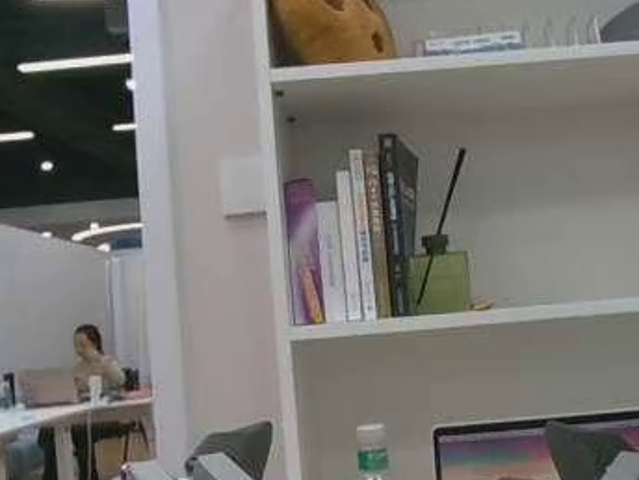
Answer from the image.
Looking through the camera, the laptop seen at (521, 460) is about 2.7 feet away.
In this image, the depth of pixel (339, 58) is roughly 3.3 feet.
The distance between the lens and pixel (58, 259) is 20.9 feet.
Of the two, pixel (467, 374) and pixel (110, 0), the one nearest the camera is pixel (467, 374).
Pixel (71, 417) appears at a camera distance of 13.3 feet.
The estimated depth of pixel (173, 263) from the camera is 4.0 feet.
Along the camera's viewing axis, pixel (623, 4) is 3.9 feet out.
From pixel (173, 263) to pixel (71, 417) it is 10.4 feet.
